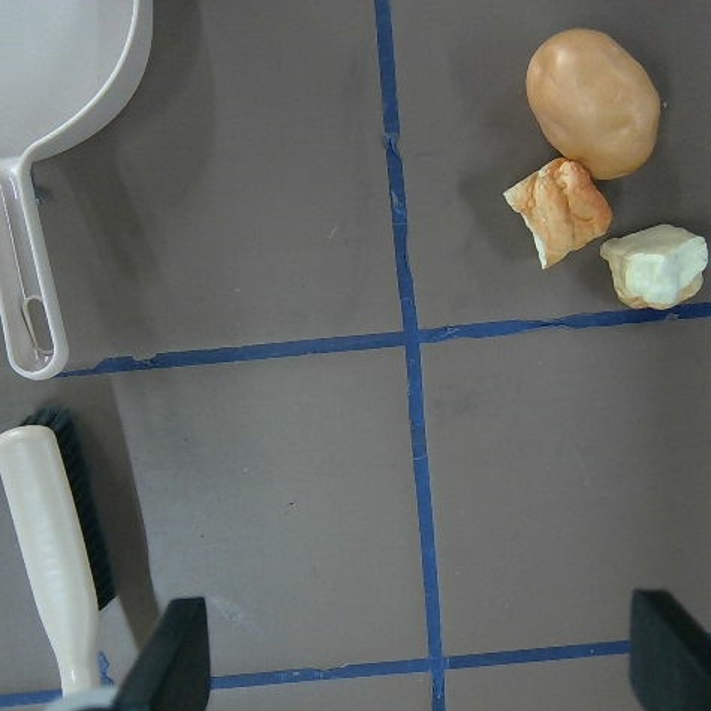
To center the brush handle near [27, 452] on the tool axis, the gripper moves 8.8 inches left and 1.1 inches down.
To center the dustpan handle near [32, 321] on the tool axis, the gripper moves 8.3 inches left and 2.2 inches up.
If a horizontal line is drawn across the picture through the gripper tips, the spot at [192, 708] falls below it.
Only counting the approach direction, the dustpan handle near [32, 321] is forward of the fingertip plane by 10.1 inches.
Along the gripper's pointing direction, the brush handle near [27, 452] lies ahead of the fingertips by 10.7 inches.
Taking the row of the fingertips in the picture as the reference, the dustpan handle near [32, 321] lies above it.
